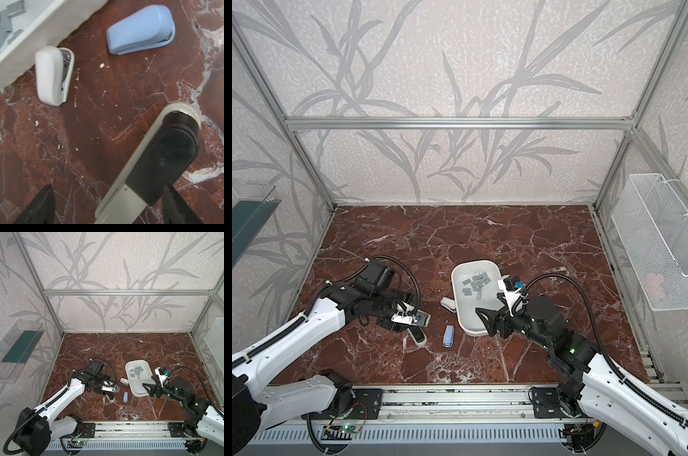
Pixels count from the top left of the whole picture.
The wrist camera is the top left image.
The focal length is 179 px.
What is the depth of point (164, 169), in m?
0.123
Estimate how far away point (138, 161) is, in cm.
13.3
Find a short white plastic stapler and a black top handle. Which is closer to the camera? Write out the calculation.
Short white plastic stapler: pixel (51, 75), depth ≈ 18.3 cm
Black top handle: pixel (158, 154), depth ≈ 12.4 cm
Comparison: 12.4 < 18.3
Answer: black top handle
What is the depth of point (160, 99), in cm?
17.8
